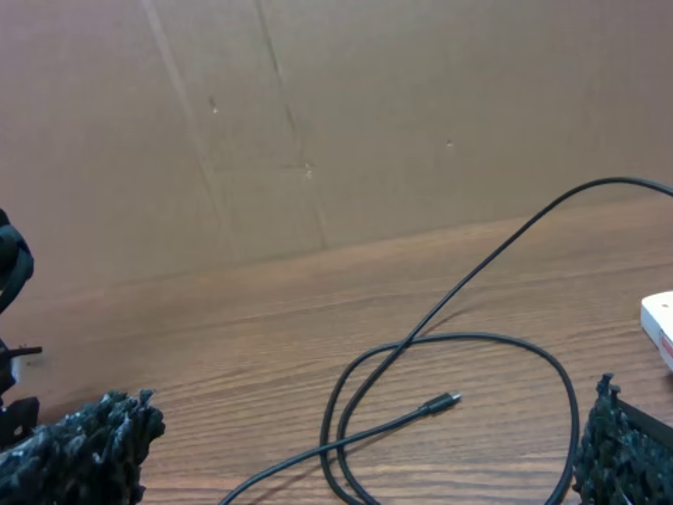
How far is the point at x=68, y=80 from where the picture was taken, in m? Format: JSON Answer: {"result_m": 0.636}
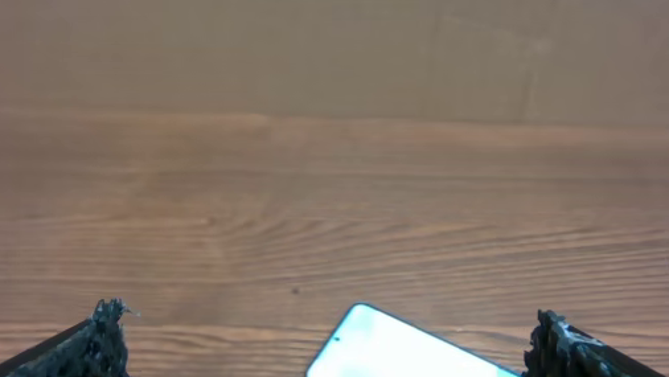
How far is the point at x=184, y=303 from where the picture was taken, in m? Format: JSON Answer: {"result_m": 0.309}
